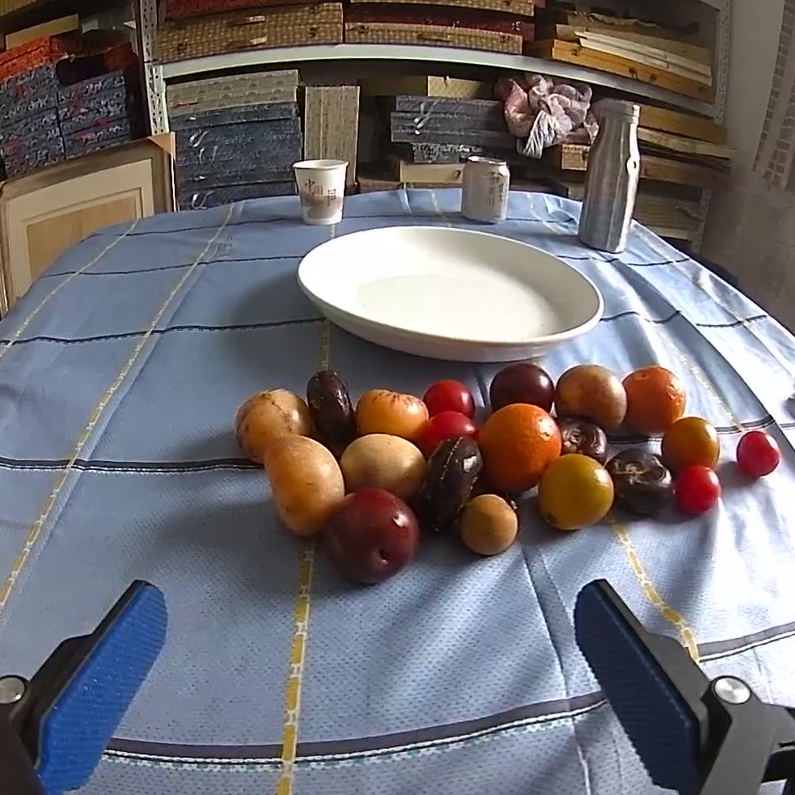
### Find the real distance, not the image one, between the dark red plum near (374, 535) and the small brown round fruit near (488, 526). Give it in cm. Answer in JSON.
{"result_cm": 5.2}

### the large orange near (518, 446), width
Give it in cm. Answer in JSON.
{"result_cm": 3.8}

### gripper aperture needed for the dark red plum near (374, 535)? Give it in cm. Answer in JSON.
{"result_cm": 3.9}

### Give an estimate of the distance between the large orange near (518, 446) and the table near (134, 368). Give it in cm. Answer in JSON.
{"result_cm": 28.5}

